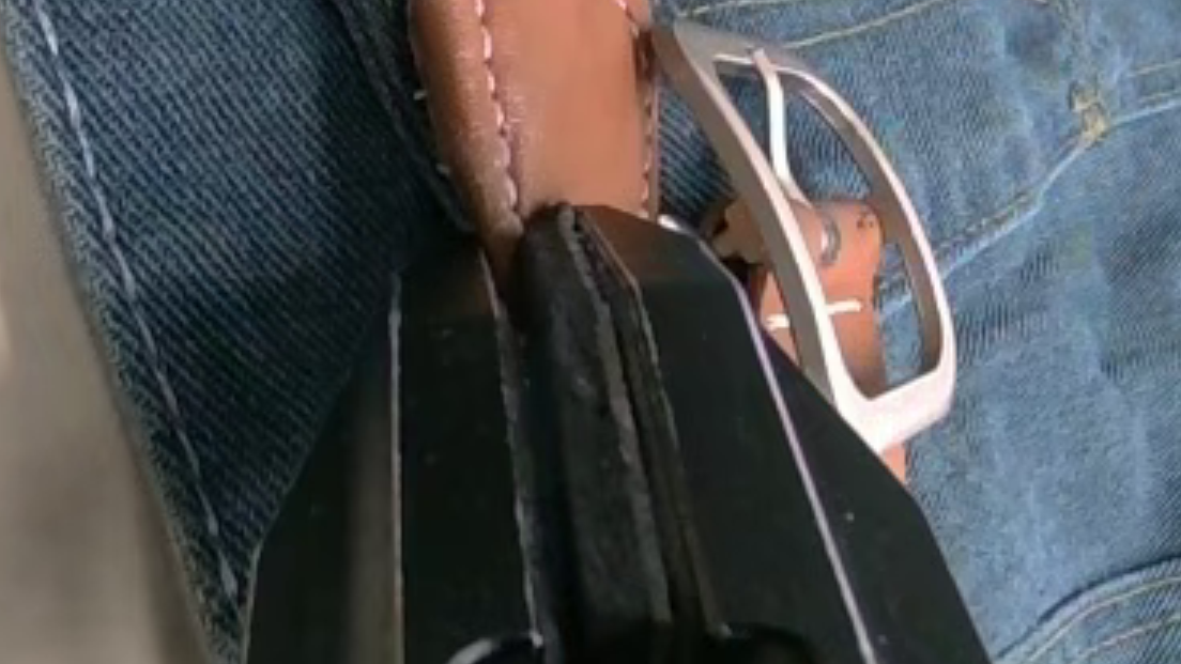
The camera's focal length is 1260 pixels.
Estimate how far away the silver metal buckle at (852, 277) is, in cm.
11.9
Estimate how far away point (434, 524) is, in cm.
6.2
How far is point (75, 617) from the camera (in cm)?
8.7
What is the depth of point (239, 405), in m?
0.093
